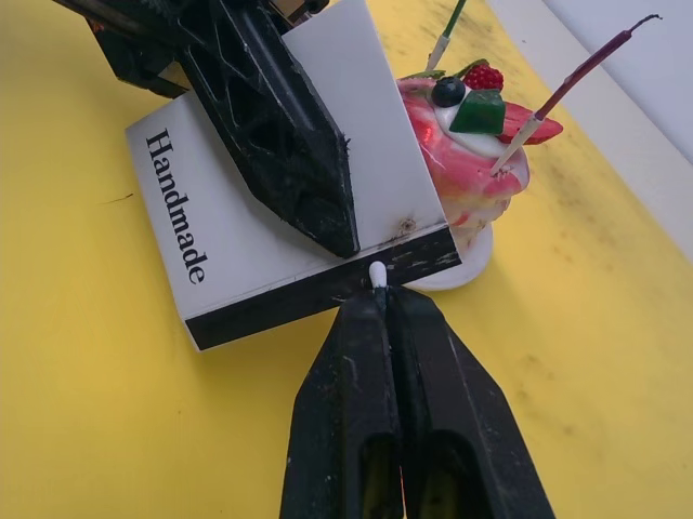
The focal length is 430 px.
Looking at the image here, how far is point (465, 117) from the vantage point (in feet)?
0.61

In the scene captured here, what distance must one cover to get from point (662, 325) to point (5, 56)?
44.8 cm

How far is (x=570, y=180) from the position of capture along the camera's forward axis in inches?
14.82

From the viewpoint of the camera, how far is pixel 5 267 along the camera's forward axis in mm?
154

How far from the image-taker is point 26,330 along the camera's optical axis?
0.15 meters

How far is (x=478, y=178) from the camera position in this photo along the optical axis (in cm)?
18.8

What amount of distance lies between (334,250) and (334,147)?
0.089 ft

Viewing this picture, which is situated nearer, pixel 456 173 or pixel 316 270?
pixel 316 270

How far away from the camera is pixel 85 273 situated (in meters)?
0.16

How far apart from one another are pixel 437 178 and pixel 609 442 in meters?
0.18

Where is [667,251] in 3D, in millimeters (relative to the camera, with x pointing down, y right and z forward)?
(-5, 294, 381)

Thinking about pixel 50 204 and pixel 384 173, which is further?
pixel 50 204

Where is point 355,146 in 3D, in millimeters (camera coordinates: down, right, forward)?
(-30, 2, 114)

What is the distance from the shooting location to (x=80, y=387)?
143 millimetres

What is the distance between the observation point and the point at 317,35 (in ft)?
0.38

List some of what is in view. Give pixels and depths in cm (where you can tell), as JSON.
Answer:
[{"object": "green candle", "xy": [454, 17]}, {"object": "unlit dark red candle", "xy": [573, 81]}, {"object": "black striking strip", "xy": [313, 295], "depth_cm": 12.3}]

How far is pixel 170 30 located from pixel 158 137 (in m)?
0.03

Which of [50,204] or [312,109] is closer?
[312,109]
